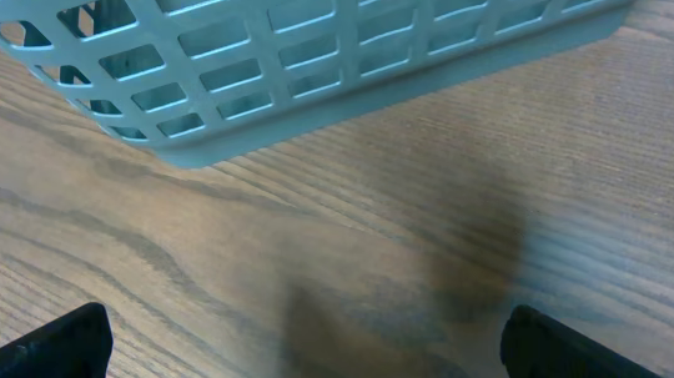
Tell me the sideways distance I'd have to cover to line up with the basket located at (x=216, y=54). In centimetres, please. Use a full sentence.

The lateral move that lines the hand up with the basket located at (x=216, y=54) is 3.4 centimetres to the left.

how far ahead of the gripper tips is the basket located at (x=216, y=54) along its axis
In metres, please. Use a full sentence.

Looking down the gripper's axis, the fingertips are behind the basket located at (x=216, y=54) by 0.097 metres.

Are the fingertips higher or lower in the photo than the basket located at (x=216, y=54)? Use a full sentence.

The fingertips are lower in the photo.

